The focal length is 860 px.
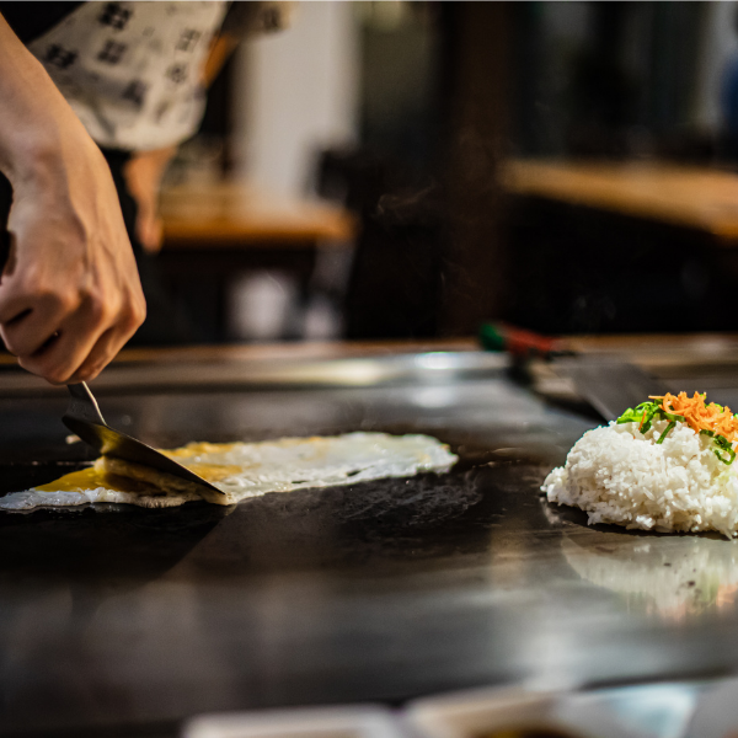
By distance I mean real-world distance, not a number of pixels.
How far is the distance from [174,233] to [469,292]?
4.13 ft

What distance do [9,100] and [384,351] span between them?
67 cm

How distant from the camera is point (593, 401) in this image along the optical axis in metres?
1.01

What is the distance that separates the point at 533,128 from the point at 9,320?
707 cm

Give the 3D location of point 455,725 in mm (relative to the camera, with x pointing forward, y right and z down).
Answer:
(440, 45, 183)

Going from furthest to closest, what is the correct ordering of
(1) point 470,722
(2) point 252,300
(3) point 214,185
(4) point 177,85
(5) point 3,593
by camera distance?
(2) point 252,300
(3) point 214,185
(4) point 177,85
(5) point 3,593
(1) point 470,722

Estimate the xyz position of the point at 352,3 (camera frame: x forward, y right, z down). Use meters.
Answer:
(6.62, -0.13, -2.82)

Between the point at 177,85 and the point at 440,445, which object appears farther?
the point at 177,85

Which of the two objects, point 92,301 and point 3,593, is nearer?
point 3,593

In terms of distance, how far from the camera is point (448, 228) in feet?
11.1

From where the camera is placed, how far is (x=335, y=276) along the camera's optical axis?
4.32 m

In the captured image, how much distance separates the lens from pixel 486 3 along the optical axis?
3102mm

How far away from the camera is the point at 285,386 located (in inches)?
44.5

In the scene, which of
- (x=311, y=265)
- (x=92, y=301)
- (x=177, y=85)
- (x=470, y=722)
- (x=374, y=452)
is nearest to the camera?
(x=470, y=722)

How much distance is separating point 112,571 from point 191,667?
0.15 metres

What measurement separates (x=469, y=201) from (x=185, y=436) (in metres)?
2.55

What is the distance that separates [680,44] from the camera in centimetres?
750

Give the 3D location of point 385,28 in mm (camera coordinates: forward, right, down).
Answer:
(6719, 130, -2664)

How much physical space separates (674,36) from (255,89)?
378 centimetres

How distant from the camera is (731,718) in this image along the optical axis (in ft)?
1.52

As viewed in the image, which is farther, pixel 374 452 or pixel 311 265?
pixel 311 265

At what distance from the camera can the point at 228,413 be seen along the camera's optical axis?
105 centimetres

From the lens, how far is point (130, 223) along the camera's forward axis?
144 centimetres
